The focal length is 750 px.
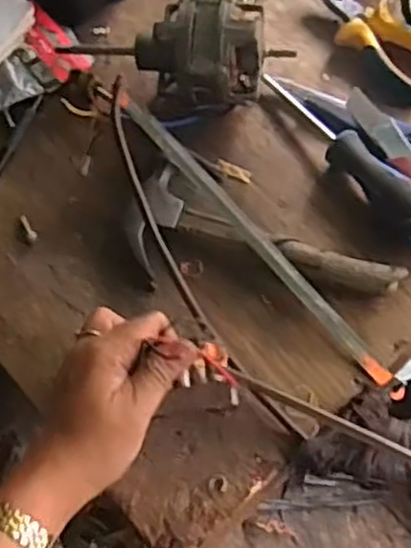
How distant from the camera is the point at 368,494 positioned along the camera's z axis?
795 millimetres

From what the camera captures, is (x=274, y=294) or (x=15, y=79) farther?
(x=15, y=79)

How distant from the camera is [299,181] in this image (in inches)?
23.12

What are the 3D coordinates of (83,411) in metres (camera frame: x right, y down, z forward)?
(-0.067, 0.076, 0.417)

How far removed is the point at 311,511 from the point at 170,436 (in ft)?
1.168

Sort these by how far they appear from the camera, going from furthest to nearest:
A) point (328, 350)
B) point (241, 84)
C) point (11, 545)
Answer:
point (241, 84) > point (328, 350) > point (11, 545)

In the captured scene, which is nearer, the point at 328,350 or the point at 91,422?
the point at 91,422

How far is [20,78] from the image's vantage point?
2.004ft

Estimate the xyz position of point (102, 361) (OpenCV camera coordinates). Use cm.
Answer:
(-5.8, 5.0, 42.9)

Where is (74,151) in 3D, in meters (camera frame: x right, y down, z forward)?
(-0.103, -0.096, 0.591)

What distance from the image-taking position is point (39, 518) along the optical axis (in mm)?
401

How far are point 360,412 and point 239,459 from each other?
0.086 m

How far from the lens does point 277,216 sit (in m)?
0.575

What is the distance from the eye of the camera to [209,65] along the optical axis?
0.558 meters

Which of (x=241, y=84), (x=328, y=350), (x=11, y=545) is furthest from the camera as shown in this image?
(x=241, y=84)

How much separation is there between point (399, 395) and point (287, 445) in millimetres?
87

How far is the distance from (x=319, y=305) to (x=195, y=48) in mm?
211

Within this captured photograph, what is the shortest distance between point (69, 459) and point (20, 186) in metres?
0.250

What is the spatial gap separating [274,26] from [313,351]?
0.303 meters

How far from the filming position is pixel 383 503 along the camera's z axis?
2.566ft

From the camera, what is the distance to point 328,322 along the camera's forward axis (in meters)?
0.528

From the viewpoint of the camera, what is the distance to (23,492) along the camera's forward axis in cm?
40.2
